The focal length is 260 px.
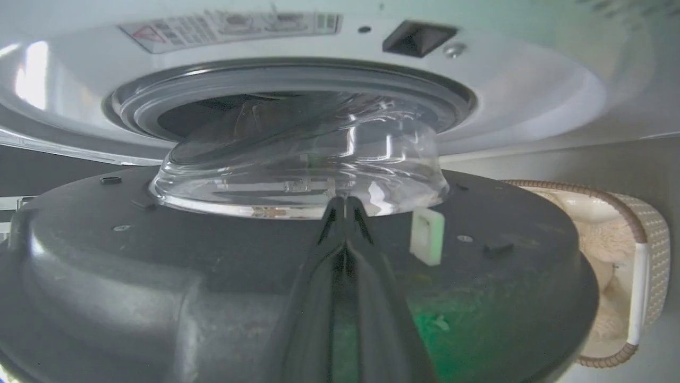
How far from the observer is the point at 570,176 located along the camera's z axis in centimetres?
40.0

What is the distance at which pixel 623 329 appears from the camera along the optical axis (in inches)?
13.09

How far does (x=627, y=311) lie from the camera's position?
1.128 ft

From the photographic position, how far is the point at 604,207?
0.31 m

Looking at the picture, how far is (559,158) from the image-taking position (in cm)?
39.3
